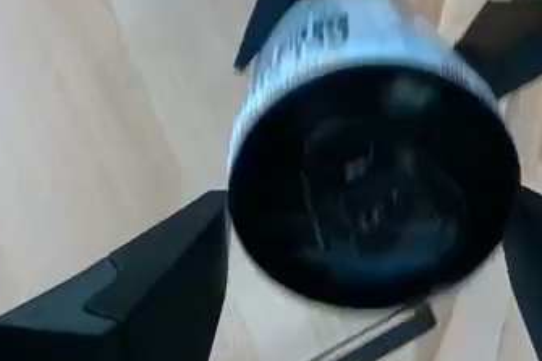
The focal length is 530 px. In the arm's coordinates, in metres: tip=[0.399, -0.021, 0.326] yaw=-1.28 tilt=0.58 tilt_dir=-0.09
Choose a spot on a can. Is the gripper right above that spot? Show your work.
Can: at (372, 161)
Going straight down, the gripper lands at: (362, 217)
Gap right in the image ~ -0.003 m
Gap up in the image ~ 0.010 m
Image right, in the arm's axes = (cos(yaw), sin(yaw)) = (cos(-1.28), sin(-1.28)) = (0.287, -0.958)
Image up, in the arm's axes = (-sin(yaw), cos(yaw)) = (0.958, 0.287)
Move = gap right * image right + gap up * image up = -0.003 * (0.287, -0.958) + 0.010 * (0.958, 0.287) = (0.009, 0.006) m
Goal = tip + move = (0.399, -0.021) + (0.009, 0.006) = (0.408, -0.015) m
Distance to move = sqrt(0.009**2 + 0.006**2) = 0.011 m
Lined up (within 0.02 m)? 0.011 < 0.02, so yes
